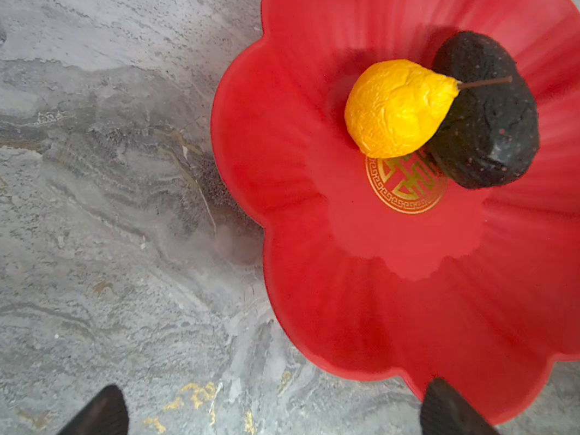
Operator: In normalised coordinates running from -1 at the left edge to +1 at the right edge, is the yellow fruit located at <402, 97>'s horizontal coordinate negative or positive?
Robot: Positive
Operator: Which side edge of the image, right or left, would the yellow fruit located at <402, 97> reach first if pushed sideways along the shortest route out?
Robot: Right
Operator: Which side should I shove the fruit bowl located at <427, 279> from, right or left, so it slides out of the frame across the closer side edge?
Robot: Left
